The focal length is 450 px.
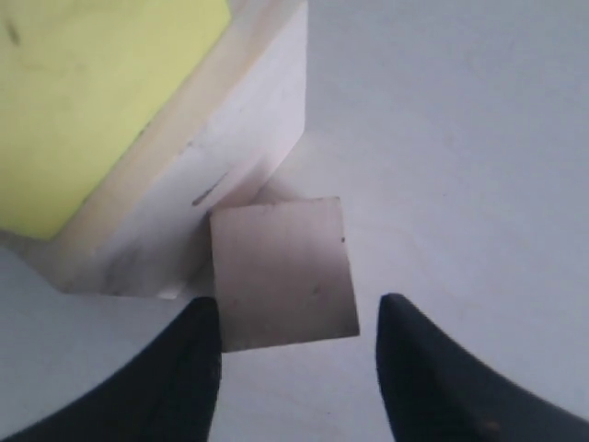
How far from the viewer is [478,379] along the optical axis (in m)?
0.08

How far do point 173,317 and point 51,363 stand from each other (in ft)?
0.15

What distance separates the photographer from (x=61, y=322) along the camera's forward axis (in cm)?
16.4

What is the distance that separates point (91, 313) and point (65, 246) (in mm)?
87

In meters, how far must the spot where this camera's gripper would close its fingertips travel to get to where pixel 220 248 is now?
0.03

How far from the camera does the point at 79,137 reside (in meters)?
0.08

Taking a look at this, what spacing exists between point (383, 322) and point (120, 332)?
100mm

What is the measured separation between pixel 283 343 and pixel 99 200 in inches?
2.40

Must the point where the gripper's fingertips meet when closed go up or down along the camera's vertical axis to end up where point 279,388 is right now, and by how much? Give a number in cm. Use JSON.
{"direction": "down", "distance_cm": 3.0}

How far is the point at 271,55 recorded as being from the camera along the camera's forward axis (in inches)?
4.02

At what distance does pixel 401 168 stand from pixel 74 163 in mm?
123

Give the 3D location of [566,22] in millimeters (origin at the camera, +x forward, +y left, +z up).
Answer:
(186, -111, 73)

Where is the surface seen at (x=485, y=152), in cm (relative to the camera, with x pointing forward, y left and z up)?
(17.4, -7.3, 1.9)

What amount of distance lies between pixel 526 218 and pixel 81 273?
15.0 cm

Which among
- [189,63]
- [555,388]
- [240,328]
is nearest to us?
[189,63]

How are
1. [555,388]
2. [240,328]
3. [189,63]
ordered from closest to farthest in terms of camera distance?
[189,63], [240,328], [555,388]

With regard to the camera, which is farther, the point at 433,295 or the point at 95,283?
the point at 433,295

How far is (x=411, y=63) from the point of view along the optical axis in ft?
0.60

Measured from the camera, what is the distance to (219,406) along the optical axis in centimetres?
15.7

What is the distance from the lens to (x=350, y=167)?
0.571 feet

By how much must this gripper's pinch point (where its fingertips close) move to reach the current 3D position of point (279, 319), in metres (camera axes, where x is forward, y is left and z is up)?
(0.003, 0.005, 0.002)

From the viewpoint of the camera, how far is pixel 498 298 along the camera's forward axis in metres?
0.16

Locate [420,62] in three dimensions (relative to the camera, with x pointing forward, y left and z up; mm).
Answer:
(183, -51, 57)

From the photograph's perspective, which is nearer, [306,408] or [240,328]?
[240,328]

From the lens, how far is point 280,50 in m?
0.10

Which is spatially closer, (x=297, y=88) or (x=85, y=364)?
(x=297, y=88)

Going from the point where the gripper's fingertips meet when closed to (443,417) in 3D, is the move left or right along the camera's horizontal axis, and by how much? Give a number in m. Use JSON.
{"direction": "right", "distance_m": 0.023}
